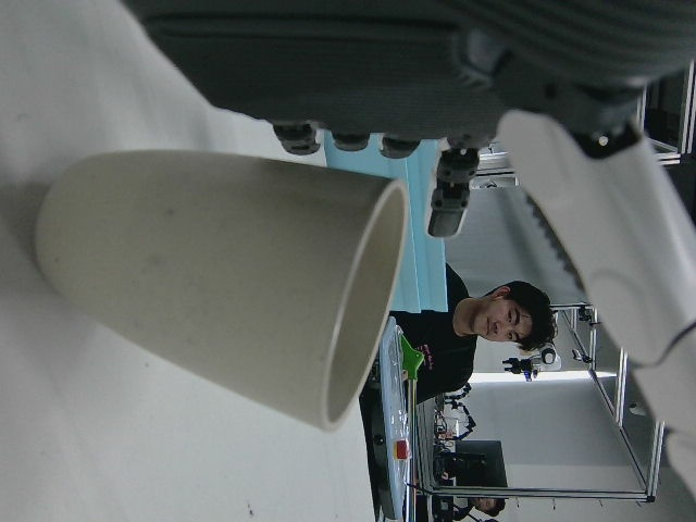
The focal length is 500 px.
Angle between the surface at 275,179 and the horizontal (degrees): 83
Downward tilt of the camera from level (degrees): 13
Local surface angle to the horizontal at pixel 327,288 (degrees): 87
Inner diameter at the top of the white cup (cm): 7
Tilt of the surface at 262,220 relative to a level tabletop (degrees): 90
